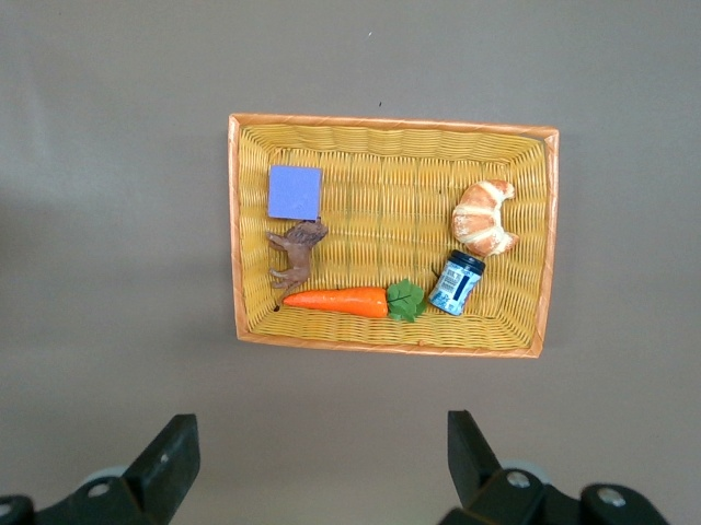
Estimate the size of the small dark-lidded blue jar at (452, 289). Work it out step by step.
Real size ≈ 7.6 cm
Endpoints: (442, 310), (470, 256)
Apparent size = √((470 - 442)² + (310 - 256)²) = 61 px
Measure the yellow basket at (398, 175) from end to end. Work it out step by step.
Real size ≈ 39.3 cm
Endpoints: (231, 229), (554, 242)
Apparent size = √((554 - 231)² + (242 - 229)²) = 323 px
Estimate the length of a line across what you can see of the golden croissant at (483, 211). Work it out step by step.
Real size ≈ 9.2 cm
Endpoints: (481, 182), (486, 255)
Apparent size = √((486 - 481)² + (255 - 182)²) = 73 px
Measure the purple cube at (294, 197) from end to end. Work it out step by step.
Real size ≈ 6.1 cm
Endpoints: (293, 218), (296, 166)
Apparent size = √((296 - 293)² + (218 - 166)²) = 52 px
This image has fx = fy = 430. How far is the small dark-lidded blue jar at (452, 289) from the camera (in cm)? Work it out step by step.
Distance from the camera = focal length · real size / apparent size = 430 · 7.6 / 61 = 53.6 cm
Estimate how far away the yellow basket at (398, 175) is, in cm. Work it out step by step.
Distance from the camera = focal length · real size / apparent size = 430 · 39.3 / 323 = 52.3 cm
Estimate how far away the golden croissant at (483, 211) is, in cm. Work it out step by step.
Distance from the camera = focal length · real size / apparent size = 430 · 9.2 / 73 = 54.2 cm
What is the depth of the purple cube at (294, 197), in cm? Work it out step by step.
Distance from the camera = focal length · real size / apparent size = 430 · 6.1 / 52 = 50.4 cm
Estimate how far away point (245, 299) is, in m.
0.53
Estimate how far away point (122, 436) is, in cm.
63.1
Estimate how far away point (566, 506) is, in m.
0.10
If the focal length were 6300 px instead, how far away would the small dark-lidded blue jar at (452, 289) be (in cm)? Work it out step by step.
Distance from the camera = focal length · real size / apparent size = 6300 · 7.6 / 61 = 784.9 cm
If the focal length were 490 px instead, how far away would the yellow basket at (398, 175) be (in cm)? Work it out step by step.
Distance from the camera = focal length · real size / apparent size = 490 · 39.3 / 323 = 59.6 cm
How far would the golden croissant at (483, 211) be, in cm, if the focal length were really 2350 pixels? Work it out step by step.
Distance from the camera = focal length · real size / apparent size = 2350 · 9.2 / 73 = 296.2 cm
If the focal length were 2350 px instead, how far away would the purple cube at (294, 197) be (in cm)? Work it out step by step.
Distance from the camera = focal length · real size / apparent size = 2350 · 6.1 / 52 = 275.7 cm
